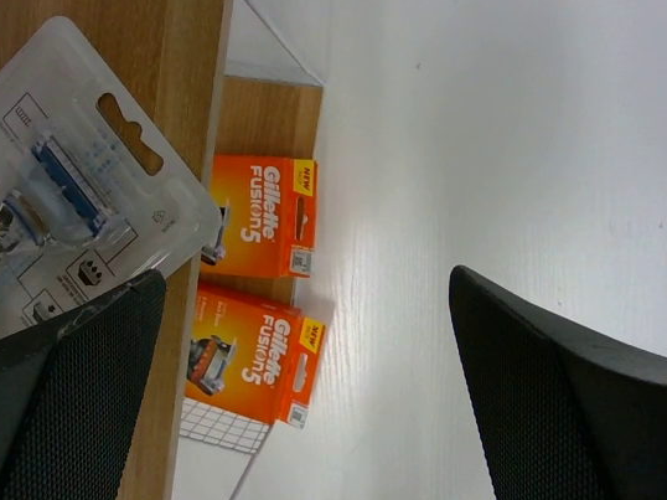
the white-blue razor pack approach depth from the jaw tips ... 1.5 inches
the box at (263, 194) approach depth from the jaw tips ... 7.4 inches
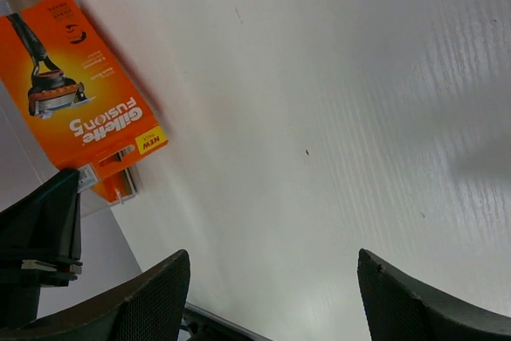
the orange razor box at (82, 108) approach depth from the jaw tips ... 7.8 inches
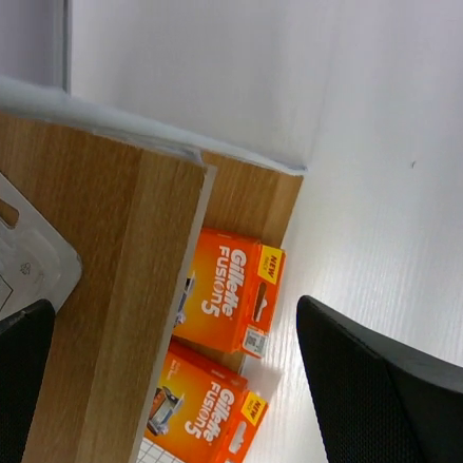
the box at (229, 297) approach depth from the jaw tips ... 4.6 inches
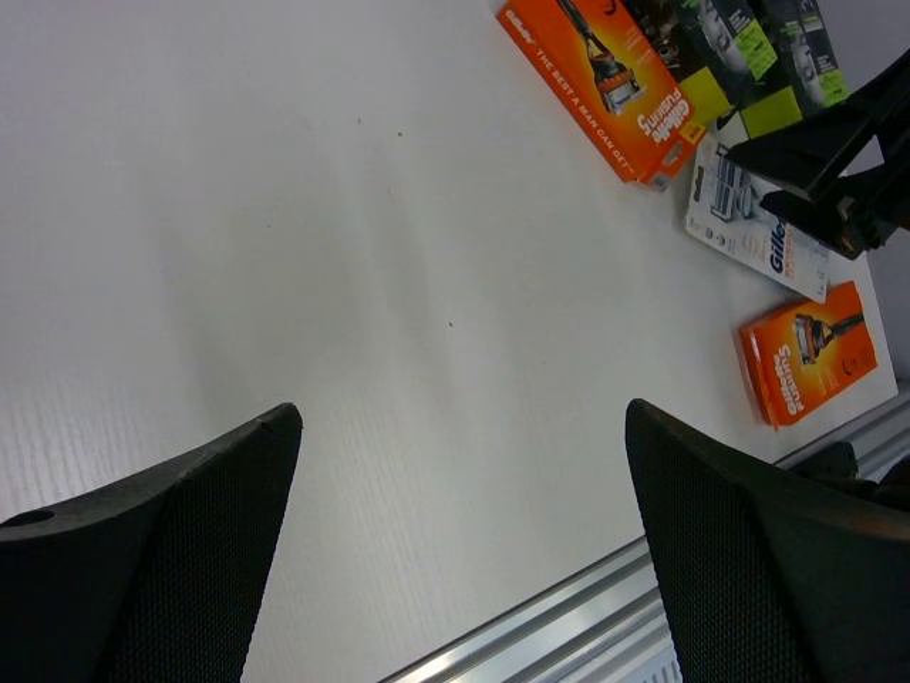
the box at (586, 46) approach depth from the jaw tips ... 15.3 inches
